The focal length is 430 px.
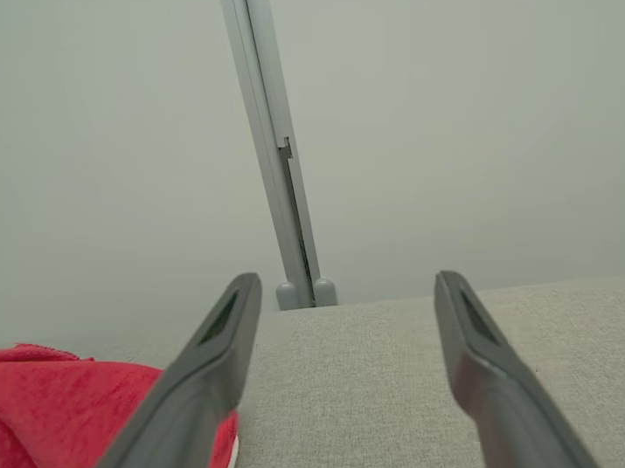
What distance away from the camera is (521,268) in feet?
2.404

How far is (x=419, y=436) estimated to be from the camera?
0.902 feet

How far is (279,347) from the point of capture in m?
0.402

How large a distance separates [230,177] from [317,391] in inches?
18.56

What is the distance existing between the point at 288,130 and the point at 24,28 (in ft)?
1.427

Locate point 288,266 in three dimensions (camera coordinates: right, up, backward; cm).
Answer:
(-4.2, -5.9, -78.6)

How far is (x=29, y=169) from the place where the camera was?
2.480 feet

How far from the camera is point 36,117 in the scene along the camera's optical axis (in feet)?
2.353

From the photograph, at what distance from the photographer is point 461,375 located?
0.083m

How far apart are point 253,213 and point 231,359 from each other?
672 mm

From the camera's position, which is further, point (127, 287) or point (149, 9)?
point (127, 287)

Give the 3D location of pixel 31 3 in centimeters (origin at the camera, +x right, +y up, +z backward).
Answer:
(-42.7, 35.0, -64.5)

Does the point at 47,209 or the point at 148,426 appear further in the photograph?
the point at 47,209

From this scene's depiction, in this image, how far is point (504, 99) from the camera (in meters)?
0.624

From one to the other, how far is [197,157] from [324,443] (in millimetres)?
545

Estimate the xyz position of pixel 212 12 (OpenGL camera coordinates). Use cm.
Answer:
(-14.7, 32.8, -62.7)

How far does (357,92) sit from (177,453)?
25.15 inches

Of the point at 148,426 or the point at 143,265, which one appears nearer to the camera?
the point at 148,426

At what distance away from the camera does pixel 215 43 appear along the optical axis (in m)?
0.644

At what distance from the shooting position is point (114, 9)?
63.8 cm

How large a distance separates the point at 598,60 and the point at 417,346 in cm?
52.8

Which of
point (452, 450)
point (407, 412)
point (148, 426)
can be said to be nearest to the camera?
point (148, 426)

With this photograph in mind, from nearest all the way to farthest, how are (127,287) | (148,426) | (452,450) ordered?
(148,426) → (452,450) → (127,287)
